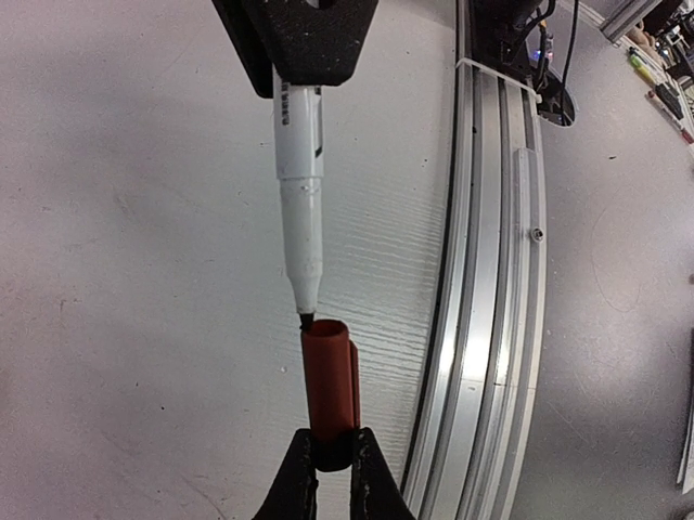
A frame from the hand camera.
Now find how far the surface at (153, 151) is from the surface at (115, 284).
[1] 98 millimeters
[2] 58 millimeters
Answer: 1
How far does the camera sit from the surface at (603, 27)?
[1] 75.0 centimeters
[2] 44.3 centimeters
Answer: 2
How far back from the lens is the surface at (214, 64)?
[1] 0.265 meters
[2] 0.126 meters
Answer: 1
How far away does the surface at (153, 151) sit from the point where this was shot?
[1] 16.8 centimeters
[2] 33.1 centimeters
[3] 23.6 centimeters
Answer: 3
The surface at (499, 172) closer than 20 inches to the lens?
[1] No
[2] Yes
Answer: 2
